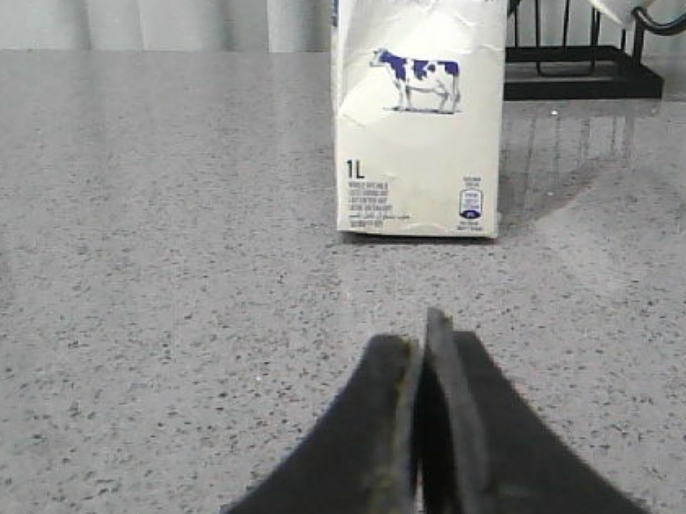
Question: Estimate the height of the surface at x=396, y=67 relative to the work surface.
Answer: about 83 millimeters

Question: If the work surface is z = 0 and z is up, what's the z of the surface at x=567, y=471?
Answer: about 104 millimeters

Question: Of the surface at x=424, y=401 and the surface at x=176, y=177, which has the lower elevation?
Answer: the surface at x=176, y=177

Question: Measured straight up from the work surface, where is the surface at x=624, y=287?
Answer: about 0 millimeters

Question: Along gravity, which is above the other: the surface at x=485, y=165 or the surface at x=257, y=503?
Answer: the surface at x=257, y=503

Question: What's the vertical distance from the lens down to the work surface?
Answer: about 159 millimeters

